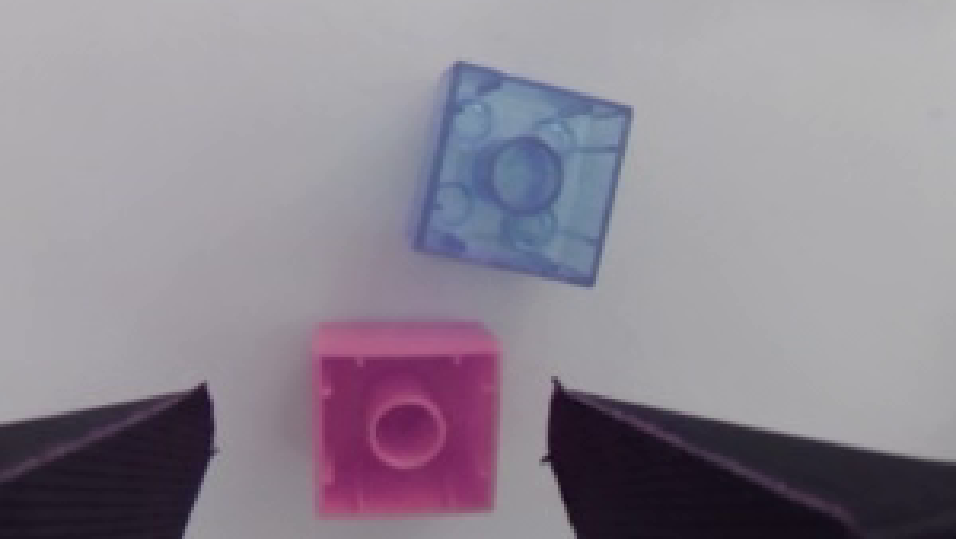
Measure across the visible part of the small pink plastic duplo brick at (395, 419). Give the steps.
Actual span ≈ 2.9 cm
Edge pixels: (313, 419), (495, 419)
Apparent span = 495 − 313 = 182 px
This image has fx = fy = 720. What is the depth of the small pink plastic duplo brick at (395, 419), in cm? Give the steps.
Distance = focal length × actual span ÷ apparent span = 720 × 2.9 ÷ 182 = 11.5 cm
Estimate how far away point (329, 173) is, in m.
0.135
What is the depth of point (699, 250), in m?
0.141
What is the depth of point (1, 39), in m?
0.129
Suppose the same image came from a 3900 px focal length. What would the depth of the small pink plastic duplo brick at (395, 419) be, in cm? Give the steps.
Distance = focal length × actual span ÷ apparent span = 3900 × 2.9 ÷ 182 = 62.1 cm
